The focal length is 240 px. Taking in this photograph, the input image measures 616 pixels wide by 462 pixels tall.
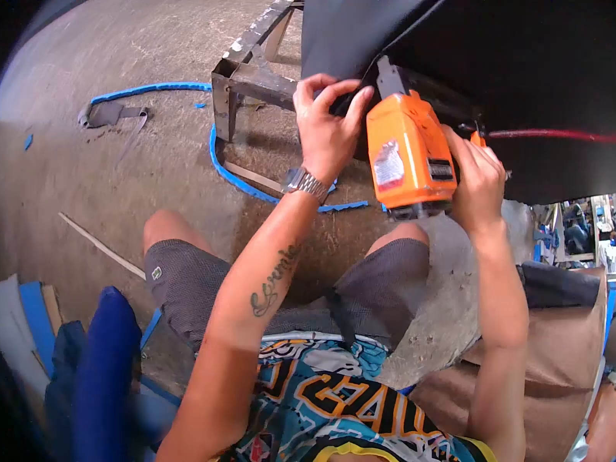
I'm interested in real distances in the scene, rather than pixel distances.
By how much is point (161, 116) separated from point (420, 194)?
0.881 meters

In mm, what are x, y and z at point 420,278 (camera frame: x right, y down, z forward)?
(250, 108, 481)

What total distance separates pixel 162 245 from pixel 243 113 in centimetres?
60.0

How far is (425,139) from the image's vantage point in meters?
0.154

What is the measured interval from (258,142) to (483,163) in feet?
2.366

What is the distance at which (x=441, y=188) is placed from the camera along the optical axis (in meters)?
0.156

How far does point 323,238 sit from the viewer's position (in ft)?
2.627

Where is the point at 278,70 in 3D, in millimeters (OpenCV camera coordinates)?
(-138, -662, 811)

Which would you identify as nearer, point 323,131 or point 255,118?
point 323,131

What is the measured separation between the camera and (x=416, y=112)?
0.155 meters

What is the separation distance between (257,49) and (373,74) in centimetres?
38.2

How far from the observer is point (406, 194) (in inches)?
6.50

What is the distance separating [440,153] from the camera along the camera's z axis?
0.519ft

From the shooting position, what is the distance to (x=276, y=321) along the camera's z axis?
0.431 meters

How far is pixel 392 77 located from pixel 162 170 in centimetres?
72.9

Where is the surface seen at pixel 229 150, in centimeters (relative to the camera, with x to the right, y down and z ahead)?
(-26.5, -26.5, 72.9)

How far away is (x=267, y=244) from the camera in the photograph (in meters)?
0.270

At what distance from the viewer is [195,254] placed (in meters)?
0.375

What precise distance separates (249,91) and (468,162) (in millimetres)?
451
